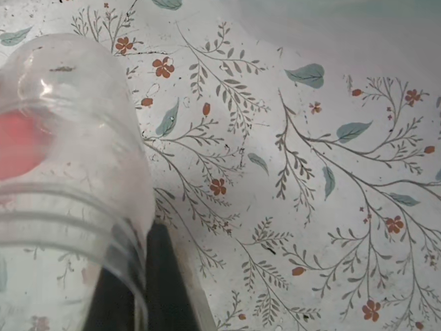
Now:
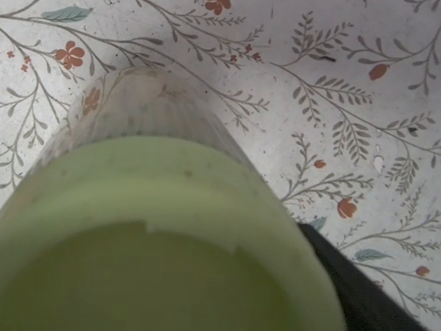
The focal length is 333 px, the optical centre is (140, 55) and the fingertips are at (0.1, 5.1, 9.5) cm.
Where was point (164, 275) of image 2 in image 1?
out of view
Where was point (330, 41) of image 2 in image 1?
[277, 240]
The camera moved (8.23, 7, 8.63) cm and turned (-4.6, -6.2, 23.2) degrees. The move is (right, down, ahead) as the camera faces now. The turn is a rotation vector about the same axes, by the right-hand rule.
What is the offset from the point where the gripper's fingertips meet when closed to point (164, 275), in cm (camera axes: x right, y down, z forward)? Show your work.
In image 1: out of view, so can't triangulate
Depth by eye ≈ 7.4 cm
Right of the camera ≈ 0.5 cm
Down from the camera ≈ 4.6 cm
Offset = (right, down, depth) - fingertips = (0.5, 4.6, 7.4) - (0.1, 5.1, 9.5) = (0.4, -0.5, -2.1) cm
If I closed now, would that point be between the fingertips? maybe
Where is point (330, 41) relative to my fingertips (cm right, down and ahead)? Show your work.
In image 1: (277, 240)
Lens distortion: small, but non-square pixels can throw off triangulation
Depth by eye ≈ 19.3 cm
Right of the camera = (x - centre x) × depth / focal length = (330 - 140) × 19.3 / 333 = 11.0 cm
Down from the camera = (y - centre y) × depth / focal length = (41 - 55) × 19.3 / 333 = -0.8 cm
Offset = (right, down, depth) - fingertips = (11.0, -0.8, 19.3) - (0.1, 5.1, 9.5) = (10.9, -5.9, 9.8) cm
If I closed now, would that point be between the fingertips? no
